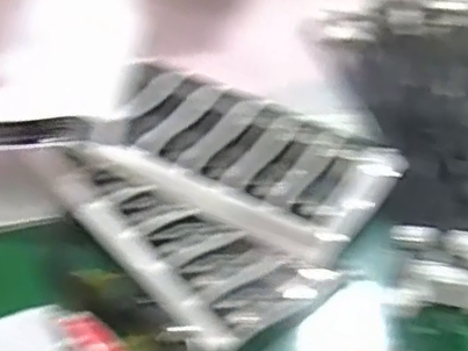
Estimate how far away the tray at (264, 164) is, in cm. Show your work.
Endpoints: (127, 104), (378, 210)
Actual size ≈ 15.6 cm
Apparent size = sqrt((378 - 127)^2 + (210 - 104)^2) = 272 px
Focal length ≈ 730 px
Distance = focal length * actual size / apparent size = 730 * 15.6 / 272 = 41.9 cm
